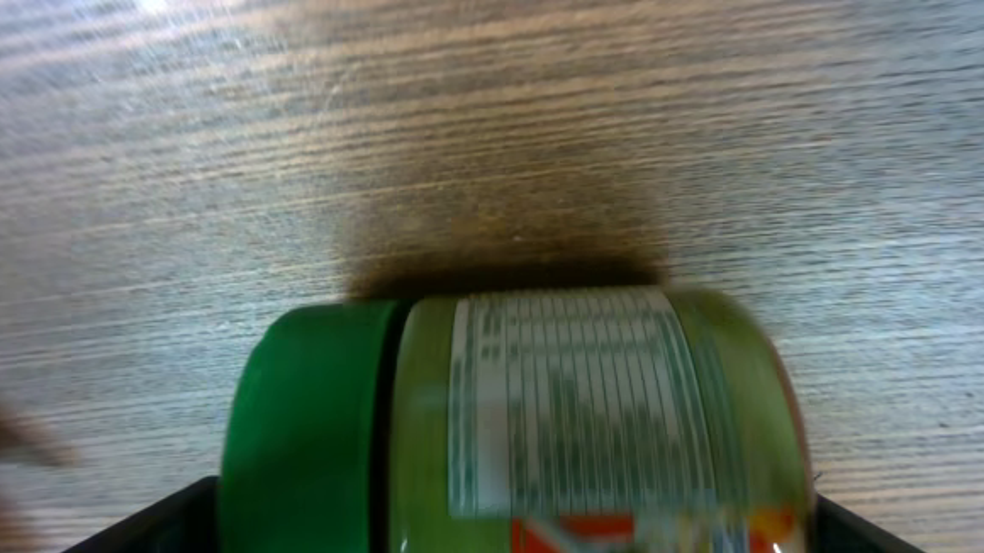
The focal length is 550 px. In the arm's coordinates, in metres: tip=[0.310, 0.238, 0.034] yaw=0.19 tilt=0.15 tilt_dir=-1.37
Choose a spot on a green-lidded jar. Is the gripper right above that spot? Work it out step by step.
Green-lidded jar: pixel (511, 450)
Spot straight below the gripper: (500, 342)
Offset right in the image ≈ 0.002 m
Offset up in the image ≈ 0.022 m (measured in the arm's xy plane; from this camera angle, the point appears below the landing spot)
Image right, in the arm's axes = (cos(yaw), sin(yaw)) = (cos(0.19), sin(0.19)) = (0.982, 0.189)
Image up, in the arm's axes = (-sin(yaw), cos(yaw)) = (-0.189, 0.982)
Move = offset right × image right + offset up × image up = 0.002 × (0.982, 0.189) + 0.022 × (-0.189, 0.982) = (-0.002, 0.022) m
Target = tip + move = (0.310, 0.238) + (-0.002, 0.022) = (0.308, 0.260) m
Distance to move = √((-0.002)² + 0.022²) = 0.022 m
Lined up (within 0.02 m)? 0.022 ≥ 0.02, so no
